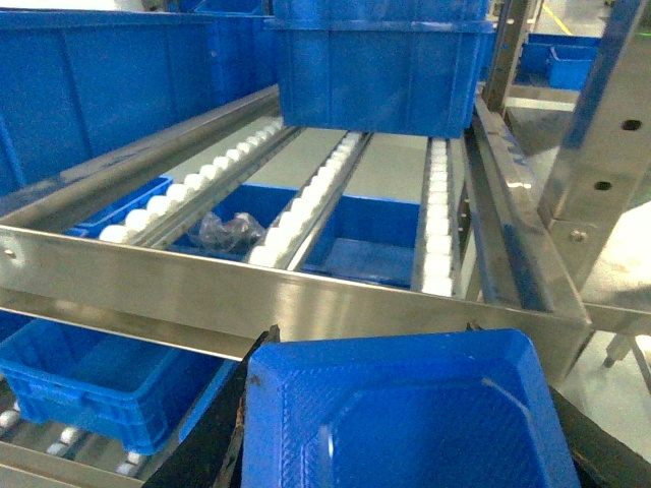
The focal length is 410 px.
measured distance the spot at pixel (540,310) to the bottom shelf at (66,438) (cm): 88
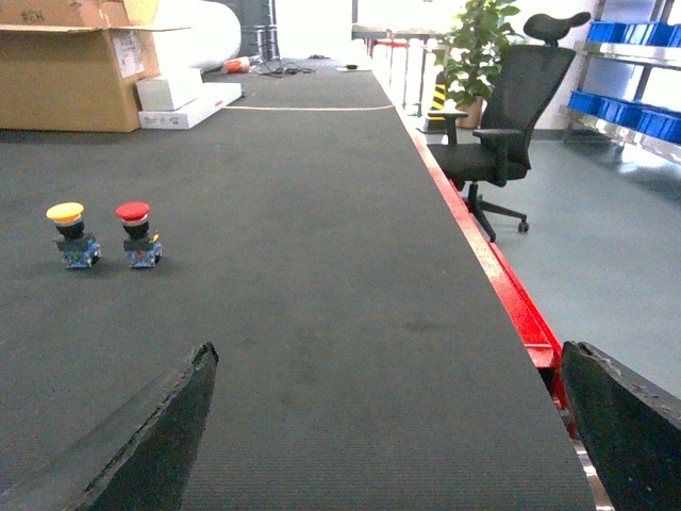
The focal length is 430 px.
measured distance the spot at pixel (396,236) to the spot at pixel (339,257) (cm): 11
